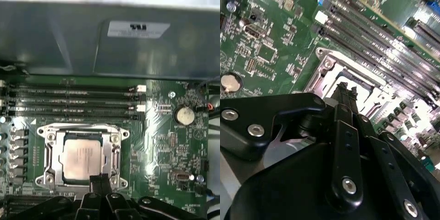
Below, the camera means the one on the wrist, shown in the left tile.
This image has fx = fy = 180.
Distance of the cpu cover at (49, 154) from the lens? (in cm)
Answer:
19.7 centimeters
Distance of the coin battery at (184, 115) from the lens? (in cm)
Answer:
20.0 centimeters
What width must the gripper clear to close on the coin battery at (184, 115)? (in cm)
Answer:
2.3 centimeters
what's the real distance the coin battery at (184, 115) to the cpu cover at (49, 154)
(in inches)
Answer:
6.1 inches
